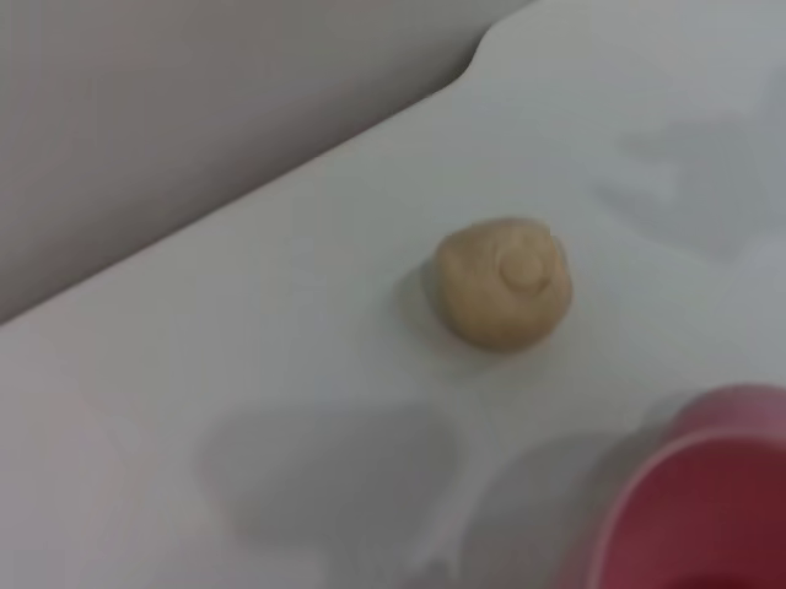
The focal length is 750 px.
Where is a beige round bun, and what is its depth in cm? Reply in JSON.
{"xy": [504, 279], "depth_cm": 30.0}
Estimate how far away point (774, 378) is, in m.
0.310
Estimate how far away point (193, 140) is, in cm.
35.7
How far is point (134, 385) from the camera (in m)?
0.312
